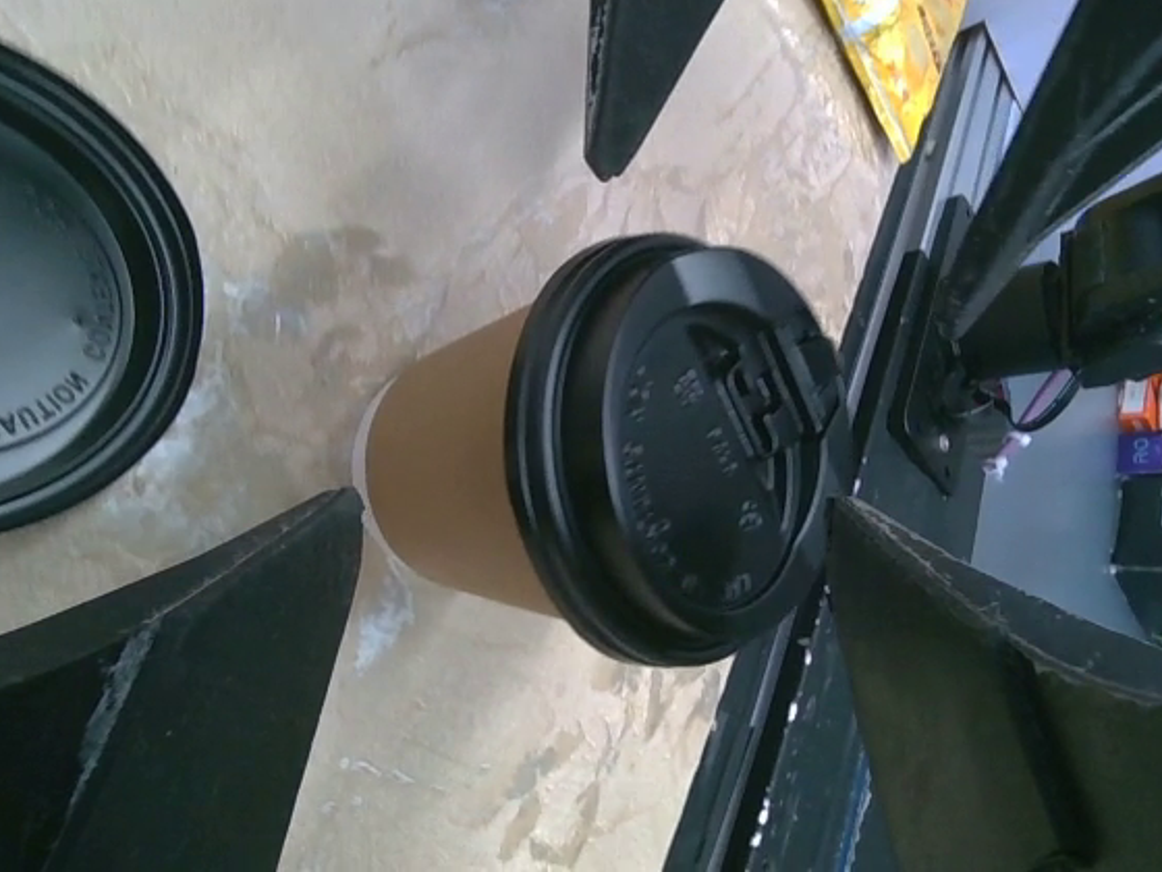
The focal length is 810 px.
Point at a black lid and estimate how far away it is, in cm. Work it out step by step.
Pixel: (677, 441)
Endpoints: (678, 237), (678, 663)
Size in pixels = 663 − 237 = 426 px
Real size ≈ 8.3 cm
Depth = focal length × real size / size in pixels = 810 × 8.3 / 426 = 15.8 cm
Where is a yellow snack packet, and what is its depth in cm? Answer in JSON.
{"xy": [895, 11], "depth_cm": 44.5}
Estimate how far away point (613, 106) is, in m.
0.189
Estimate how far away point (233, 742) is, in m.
0.099
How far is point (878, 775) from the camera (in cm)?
11.7
